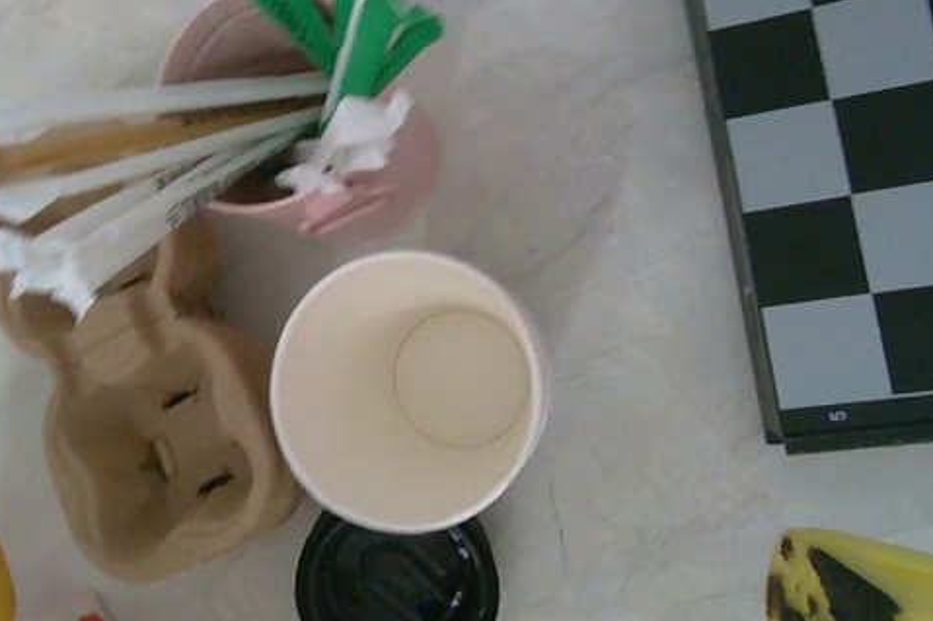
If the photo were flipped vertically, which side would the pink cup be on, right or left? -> Left.
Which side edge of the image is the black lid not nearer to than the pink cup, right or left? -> Left.
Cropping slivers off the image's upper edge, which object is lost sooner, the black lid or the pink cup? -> The pink cup.
